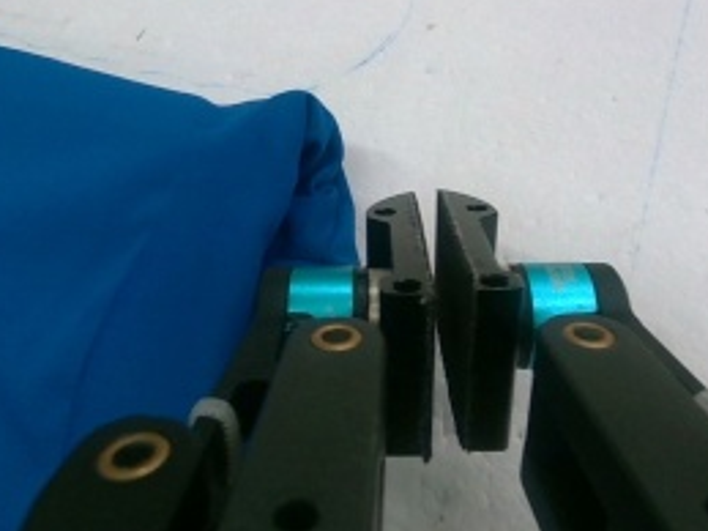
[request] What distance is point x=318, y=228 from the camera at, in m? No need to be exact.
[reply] Looks like 0.13 meters.
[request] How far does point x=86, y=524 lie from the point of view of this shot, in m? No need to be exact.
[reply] About 0.05 meters.
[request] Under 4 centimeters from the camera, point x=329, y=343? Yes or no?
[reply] no
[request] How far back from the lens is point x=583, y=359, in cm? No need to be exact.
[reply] I'd estimate 7 centimeters.
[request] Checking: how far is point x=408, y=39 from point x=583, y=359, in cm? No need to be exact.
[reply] 12 centimeters or so.
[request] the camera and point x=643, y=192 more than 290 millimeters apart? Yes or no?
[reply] no
